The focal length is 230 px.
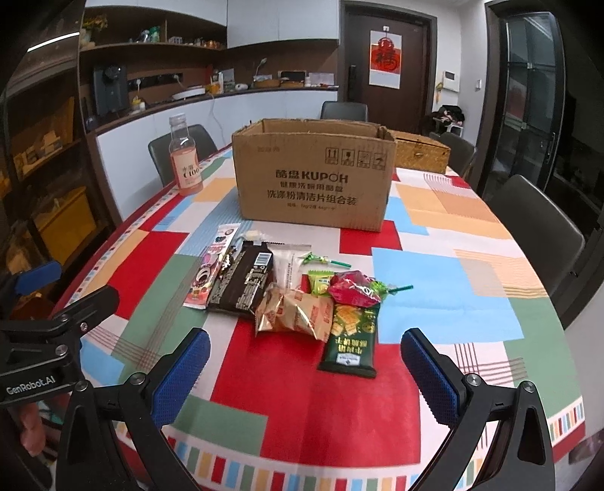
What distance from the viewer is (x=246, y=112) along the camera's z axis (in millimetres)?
1874

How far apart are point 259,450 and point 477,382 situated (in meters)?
0.17

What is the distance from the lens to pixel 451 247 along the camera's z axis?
0.34 metres

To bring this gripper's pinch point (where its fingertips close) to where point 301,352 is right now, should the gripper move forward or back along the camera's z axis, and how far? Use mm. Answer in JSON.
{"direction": "forward", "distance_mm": 89}

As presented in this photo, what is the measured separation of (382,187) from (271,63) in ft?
7.87

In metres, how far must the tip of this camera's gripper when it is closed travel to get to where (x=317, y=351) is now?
0.10

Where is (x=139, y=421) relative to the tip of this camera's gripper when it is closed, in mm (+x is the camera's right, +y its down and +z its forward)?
(-49, 10, -88)

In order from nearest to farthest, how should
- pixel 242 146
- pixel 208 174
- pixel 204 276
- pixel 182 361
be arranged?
pixel 182 361 < pixel 204 276 < pixel 242 146 < pixel 208 174

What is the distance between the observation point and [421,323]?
0.24m

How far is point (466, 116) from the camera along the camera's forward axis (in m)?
1.53

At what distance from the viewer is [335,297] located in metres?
0.24

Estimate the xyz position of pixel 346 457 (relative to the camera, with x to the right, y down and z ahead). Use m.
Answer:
(0.034, 0.162, 0.139)

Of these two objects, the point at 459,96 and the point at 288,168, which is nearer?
the point at 288,168

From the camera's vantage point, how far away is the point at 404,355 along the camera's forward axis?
0.10m

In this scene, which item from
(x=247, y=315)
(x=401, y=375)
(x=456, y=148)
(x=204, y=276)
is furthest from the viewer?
(x=456, y=148)

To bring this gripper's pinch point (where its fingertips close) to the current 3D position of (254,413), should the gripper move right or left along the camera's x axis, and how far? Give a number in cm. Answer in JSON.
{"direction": "left", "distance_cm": 4.6}

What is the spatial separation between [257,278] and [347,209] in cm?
17.3

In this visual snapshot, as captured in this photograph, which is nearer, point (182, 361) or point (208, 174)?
point (182, 361)

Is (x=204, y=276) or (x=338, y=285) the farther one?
(x=204, y=276)

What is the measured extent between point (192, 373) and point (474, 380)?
115mm

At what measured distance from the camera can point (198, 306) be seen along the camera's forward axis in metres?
0.25

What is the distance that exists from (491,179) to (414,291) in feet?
6.58

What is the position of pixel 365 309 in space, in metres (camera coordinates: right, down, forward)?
(0.066, 0.054, 0.245)

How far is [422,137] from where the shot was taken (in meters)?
0.65

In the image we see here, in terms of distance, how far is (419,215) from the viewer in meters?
0.42

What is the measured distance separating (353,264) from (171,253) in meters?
0.28

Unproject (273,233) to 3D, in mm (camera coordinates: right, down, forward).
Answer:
(-51, -41, 365)
